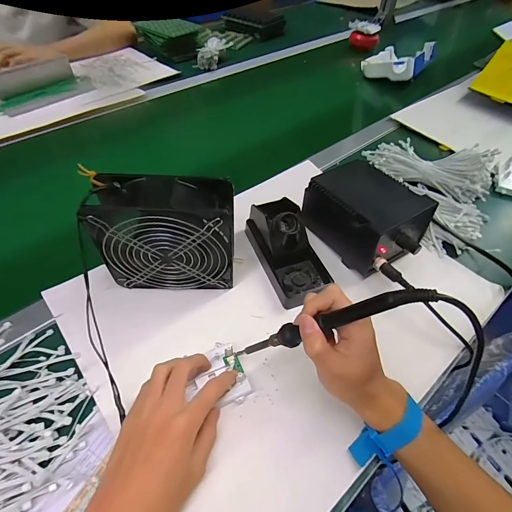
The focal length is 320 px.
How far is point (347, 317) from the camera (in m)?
0.27
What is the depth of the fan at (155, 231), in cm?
37.6
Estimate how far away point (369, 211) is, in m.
0.42
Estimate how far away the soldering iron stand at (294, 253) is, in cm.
43.4
